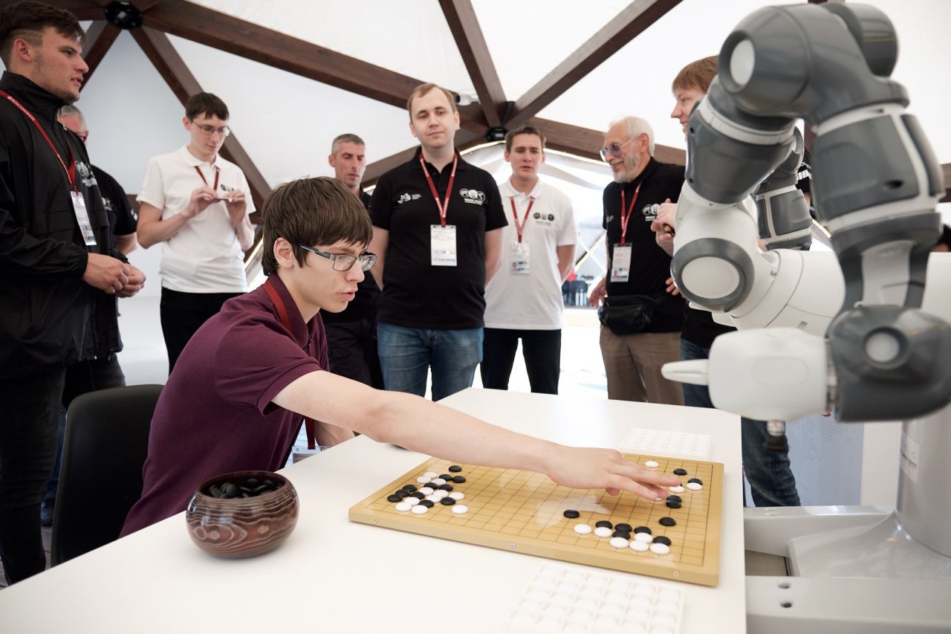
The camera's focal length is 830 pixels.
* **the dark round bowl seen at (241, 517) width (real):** 15 centimeters.
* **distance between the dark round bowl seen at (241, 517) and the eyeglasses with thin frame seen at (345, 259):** 58 centimeters.
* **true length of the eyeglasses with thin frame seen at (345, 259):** 15 centimeters.
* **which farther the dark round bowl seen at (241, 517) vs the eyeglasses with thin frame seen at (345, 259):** The eyeglasses with thin frame.
